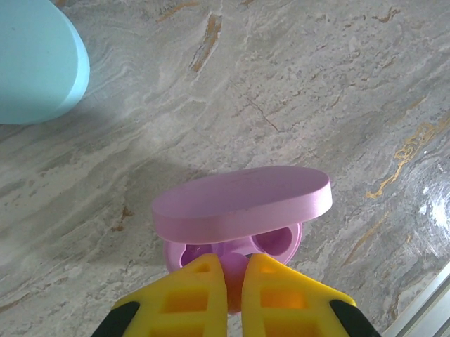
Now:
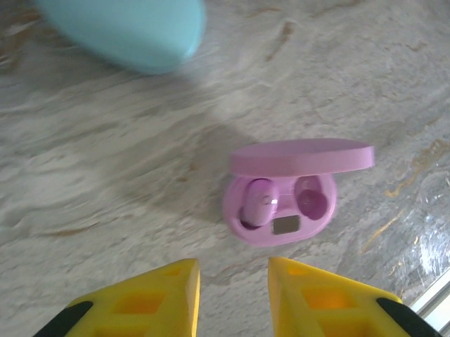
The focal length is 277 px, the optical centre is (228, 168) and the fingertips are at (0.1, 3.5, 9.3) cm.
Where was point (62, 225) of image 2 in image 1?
out of view
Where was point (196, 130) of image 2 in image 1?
[122, 171]
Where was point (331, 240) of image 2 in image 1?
[308, 258]
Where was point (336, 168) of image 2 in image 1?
[280, 223]
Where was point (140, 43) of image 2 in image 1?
out of view
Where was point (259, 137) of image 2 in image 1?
[202, 163]
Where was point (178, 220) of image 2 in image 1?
[122, 273]
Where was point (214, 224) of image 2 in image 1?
[166, 268]
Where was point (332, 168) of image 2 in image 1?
[275, 224]
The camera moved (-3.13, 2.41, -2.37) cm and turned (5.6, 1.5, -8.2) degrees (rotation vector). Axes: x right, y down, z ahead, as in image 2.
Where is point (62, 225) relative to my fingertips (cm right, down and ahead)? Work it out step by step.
In image 1: out of view, so can't triangulate
Depth by eye ≈ 12.4 cm
Right of the camera = (x − centre x) × depth / focal length = (62 − 228) × 12.4 / 277 = -7.4 cm
Down from the camera = (y − centre y) × depth / focal length = (225 − 168) × 12.4 / 277 = 2.6 cm
From the fingertips = (right, down, depth) − fingertips = (-7.4, 2.6, 12.4) − (0.1, 3.5, 9.3) = (-7.5, -0.9, 3.1) cm
Between the fingers? no
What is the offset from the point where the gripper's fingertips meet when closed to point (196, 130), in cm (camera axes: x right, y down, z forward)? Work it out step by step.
In image 1: (122, 171)
Lens distortion: small
Corrected for the turn = (122, 171) rotated by (-5.6, -1.5, 8.2) degrees = (112, 182)
Shift in x = 112 − 196 = -84 px
Pixels from centre = 112 − 228 = -116 px
Depth = (focal length × move right − pixels from centre × move ahead) / shift = (277 × (-3.13) − (-116) × (-2.37)) / (-84) = (-867.01 − 274.92) / (-84) = -1141.93 / (-84) = 13.6 cm
Right of the camera = (x − centre x) × depth / focal length = (196 − 228) × 13.6 / 277 = -1.6 cm
Down from the camera = (y − centre y) × depth / focal length = (130 − 168) × 13.6 / 277 = -1.9 cm
From the fingertips = (right, down, depth) − fingertips = (-1.6, -1.9, 13.6) − (0.1, 3.5, 9.3) = (-1.7, -5.4, 4.3) cm
Between the fingers? no
